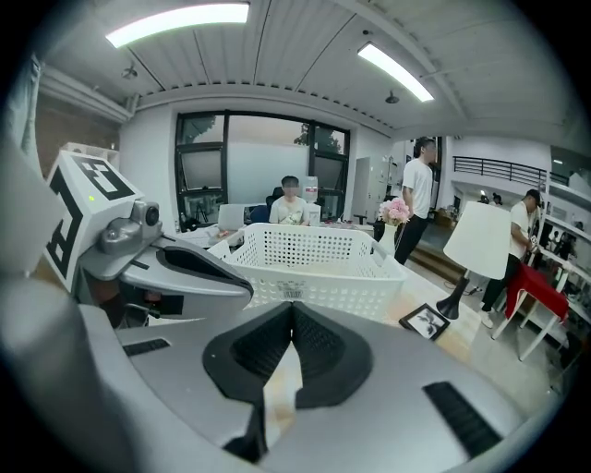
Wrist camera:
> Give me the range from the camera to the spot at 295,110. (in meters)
2.08 metres
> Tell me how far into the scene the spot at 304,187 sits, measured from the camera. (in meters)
2.28 metres
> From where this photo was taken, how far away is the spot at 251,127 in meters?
2.17 metres
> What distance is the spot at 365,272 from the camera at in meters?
0.34 metres
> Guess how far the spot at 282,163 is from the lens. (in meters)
2.56 metres
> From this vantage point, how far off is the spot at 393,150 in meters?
2.90 metres
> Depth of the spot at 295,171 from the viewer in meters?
2.69 metres
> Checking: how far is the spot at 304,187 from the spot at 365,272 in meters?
2.14 metres
